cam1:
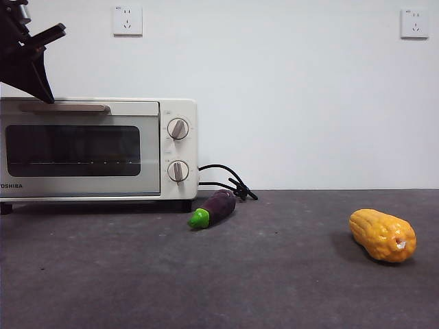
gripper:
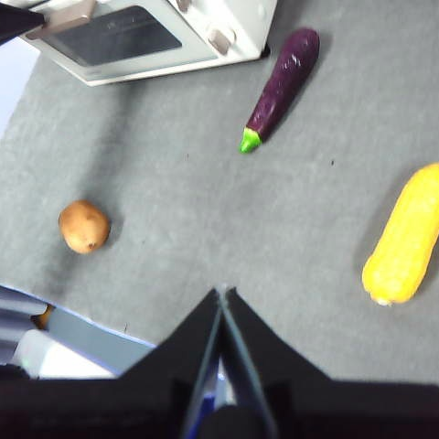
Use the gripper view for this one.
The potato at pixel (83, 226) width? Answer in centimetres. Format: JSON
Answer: {"estimate_cm": 7.8}
